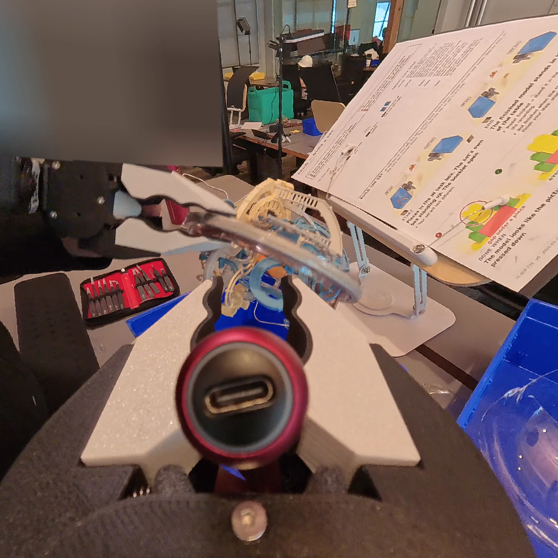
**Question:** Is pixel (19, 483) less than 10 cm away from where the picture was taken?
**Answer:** Yes.

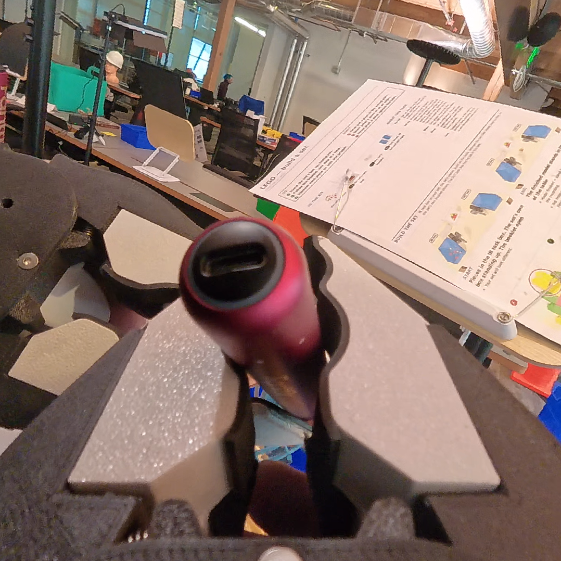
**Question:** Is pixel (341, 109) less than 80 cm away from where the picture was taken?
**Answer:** Yes.

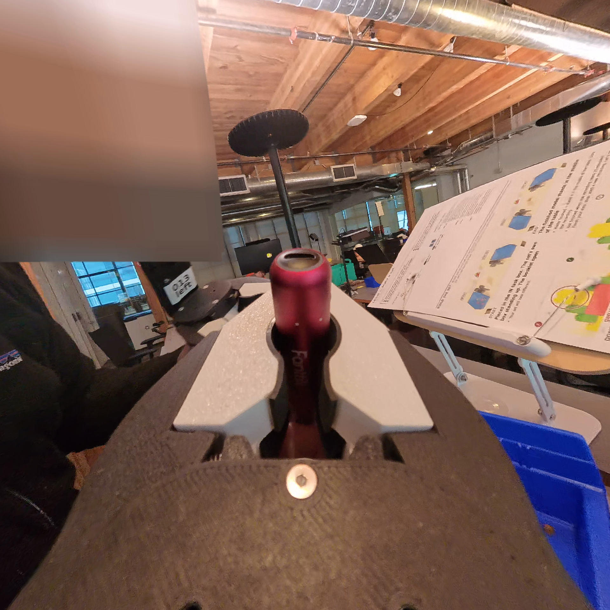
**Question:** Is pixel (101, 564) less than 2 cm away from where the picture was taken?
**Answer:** No.

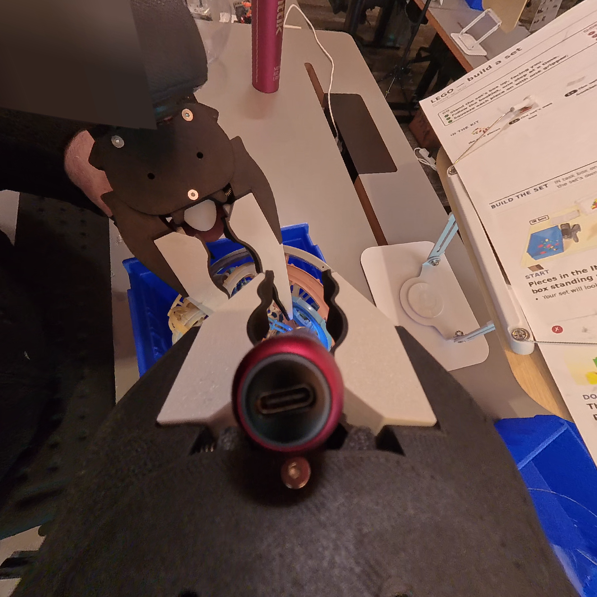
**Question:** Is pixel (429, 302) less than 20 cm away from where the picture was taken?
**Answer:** No.

